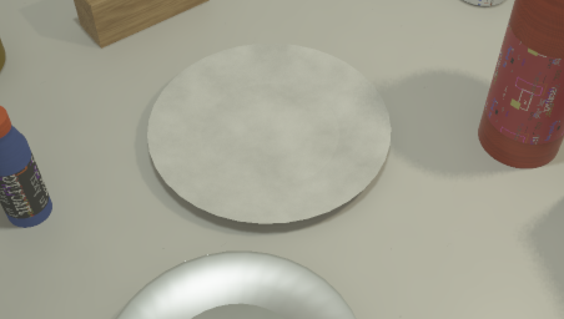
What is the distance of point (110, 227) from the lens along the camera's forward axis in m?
0.737

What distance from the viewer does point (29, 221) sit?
0.731 m

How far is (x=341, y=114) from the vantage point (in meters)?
0.821

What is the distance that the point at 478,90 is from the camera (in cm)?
85.2

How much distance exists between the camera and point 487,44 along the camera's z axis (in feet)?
2.959

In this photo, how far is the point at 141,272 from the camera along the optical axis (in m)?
0.705

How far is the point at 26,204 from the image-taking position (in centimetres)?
71.3

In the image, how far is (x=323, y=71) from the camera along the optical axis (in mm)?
855

